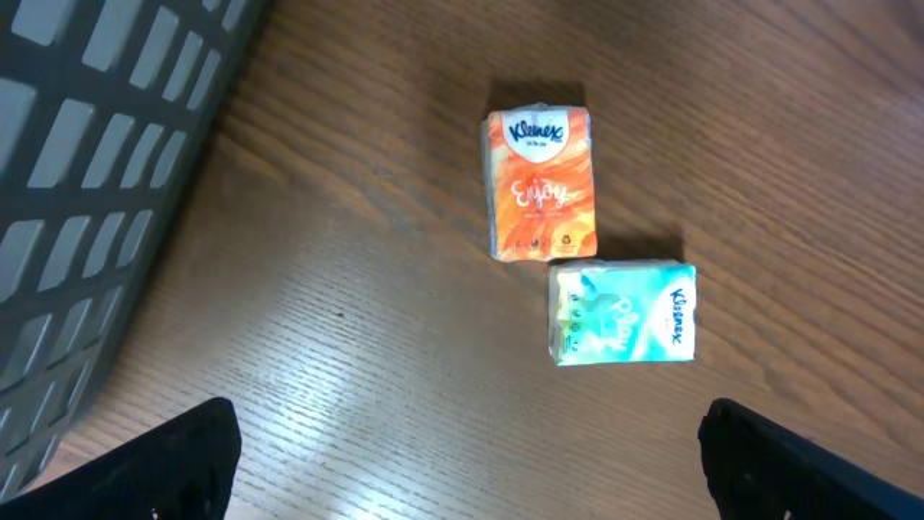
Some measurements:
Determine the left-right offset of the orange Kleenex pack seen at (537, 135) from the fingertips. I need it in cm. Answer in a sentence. To be in line with the orange Kleenex pack seen at (537, 135), the fingertips should slide 3.6 cm to the right.
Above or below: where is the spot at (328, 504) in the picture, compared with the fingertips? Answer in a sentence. The spot at (328, 504) appears below the fingertips in the picture.
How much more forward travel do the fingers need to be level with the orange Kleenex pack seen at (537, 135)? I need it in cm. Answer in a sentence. To be level with the orange Kleenex pack seen at (537, 135), the gripper must still advance 16.2 cm.
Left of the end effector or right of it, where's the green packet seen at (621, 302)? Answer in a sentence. Horizontally, the green packet seen at (621, 302) is offset from the gripper to the right.
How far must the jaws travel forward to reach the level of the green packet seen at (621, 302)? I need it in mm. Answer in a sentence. Counting only the direction the gripper points, the green packet seen at (621, 302) is ahead of the jaw tips by 133 mm.
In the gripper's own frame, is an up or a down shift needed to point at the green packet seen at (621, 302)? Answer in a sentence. For pointing at the green packet seen at (621, 302), the required vertical shift in the tool frame is down.
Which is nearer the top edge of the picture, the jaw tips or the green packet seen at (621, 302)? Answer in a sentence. The green packet seen at (621, 302) is nearer the top of the picture than the jaw tips.
